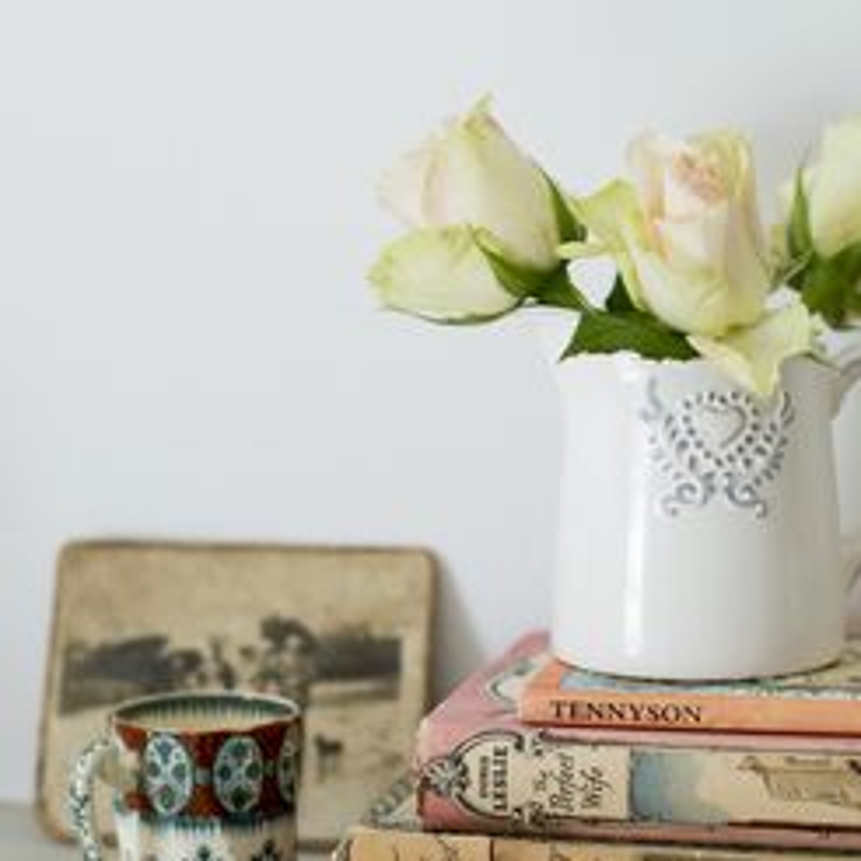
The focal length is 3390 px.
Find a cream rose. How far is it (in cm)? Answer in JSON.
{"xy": [698, 253], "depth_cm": 78.0}
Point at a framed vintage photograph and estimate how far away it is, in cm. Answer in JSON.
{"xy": [246, 645], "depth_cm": 91.6}
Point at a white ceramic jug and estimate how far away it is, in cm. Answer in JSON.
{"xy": [715, 512], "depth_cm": 80.8}
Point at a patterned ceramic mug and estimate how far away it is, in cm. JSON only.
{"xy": [194, 806], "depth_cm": 80.8}
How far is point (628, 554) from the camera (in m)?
0.815
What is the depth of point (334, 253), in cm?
92.0
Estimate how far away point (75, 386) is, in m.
0.933
